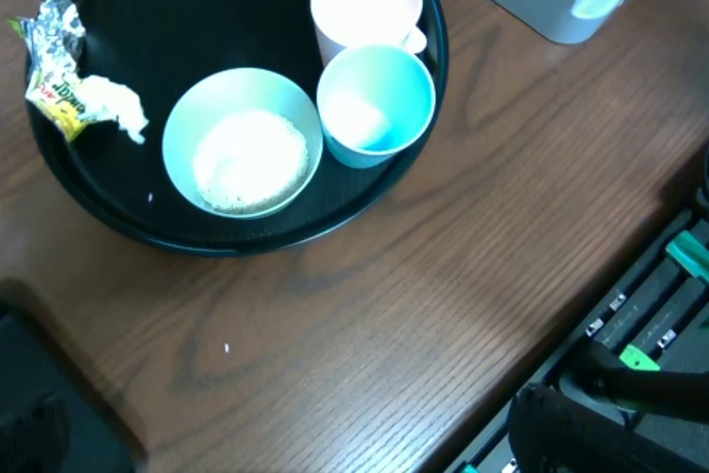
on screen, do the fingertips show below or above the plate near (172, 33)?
below
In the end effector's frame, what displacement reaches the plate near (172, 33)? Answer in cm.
left 10.7 centimeters, up 5.7 centimeters and forward 39.5 centimeters
